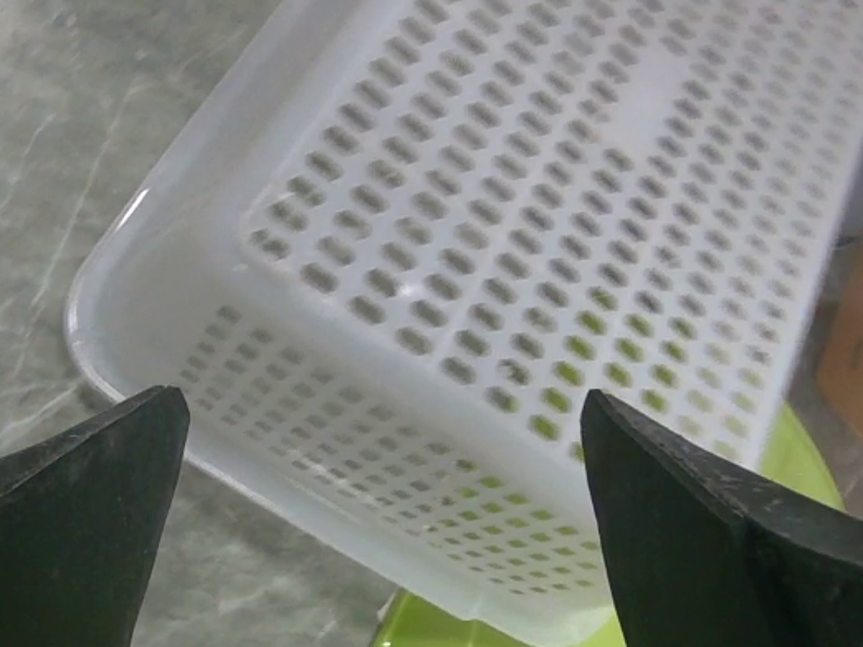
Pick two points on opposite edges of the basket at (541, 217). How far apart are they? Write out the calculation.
True span ≈ 24.9 cm
Opposite edges: (270, 18), (780, 401)
Span in pixels = √((780 - 270)² + (401 - 18)²) = 638 px
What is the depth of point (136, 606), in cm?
12.5
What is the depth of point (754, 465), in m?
0.237
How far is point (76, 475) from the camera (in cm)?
10.3
